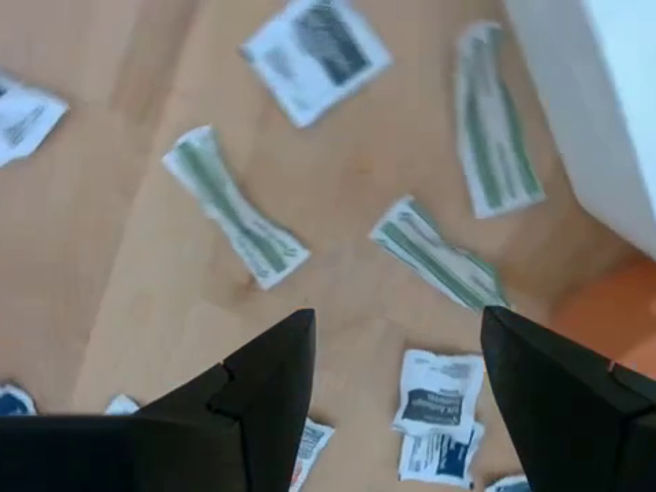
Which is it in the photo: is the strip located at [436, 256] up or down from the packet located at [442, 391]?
Up.

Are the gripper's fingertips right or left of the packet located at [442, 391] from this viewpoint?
Left.

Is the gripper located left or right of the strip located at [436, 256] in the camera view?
Left.

